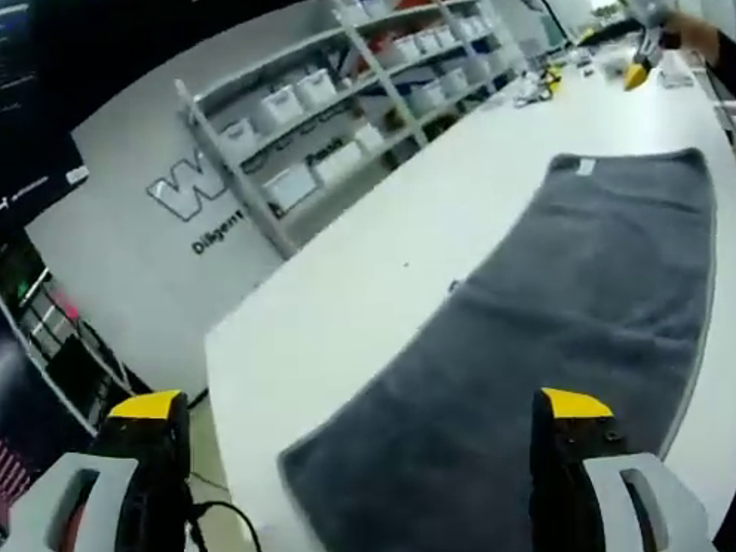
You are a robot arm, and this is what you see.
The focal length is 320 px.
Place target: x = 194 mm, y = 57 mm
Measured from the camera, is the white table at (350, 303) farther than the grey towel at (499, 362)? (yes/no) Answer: yes
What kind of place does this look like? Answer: A workshop or lab
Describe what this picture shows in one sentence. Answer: A dark grey towel is spread out on a long white table between two black and yellow gripper fingers, with shelves of white bins along the wall behind.
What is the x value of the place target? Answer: 194 mm
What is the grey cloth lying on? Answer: The grey cloth is lying on a white table.
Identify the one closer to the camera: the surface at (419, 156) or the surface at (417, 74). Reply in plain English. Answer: That would be the surface at (419, 156).
